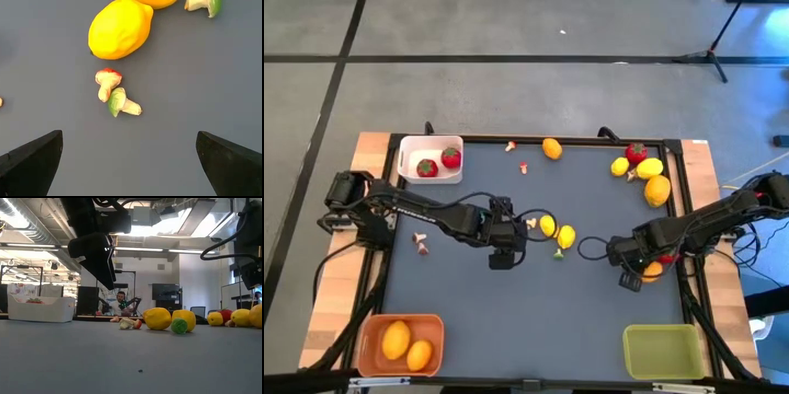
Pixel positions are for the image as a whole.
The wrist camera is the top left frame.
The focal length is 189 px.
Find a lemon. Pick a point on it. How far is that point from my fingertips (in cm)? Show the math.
Where the fingertips would meet: pixel (131, 139), depth ≈ 11.0 cm
Lemon: pixel (120, 29), depth ≈ 17.4 cm
Ahead = object depth − fingertip depth = 17.4 − 11.0 = 6.4 cm
Right of the fingertips ≈ -0.4 cm
Down from the fingertips ≈ -9.1 cm
Total distance = √(ahead² + right² + down²) = √(6.4² + (-0.4)² + (-9.1)²) = 11.1 cm
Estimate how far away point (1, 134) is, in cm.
27.9
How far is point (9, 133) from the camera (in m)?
0.27
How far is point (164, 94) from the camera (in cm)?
19.9
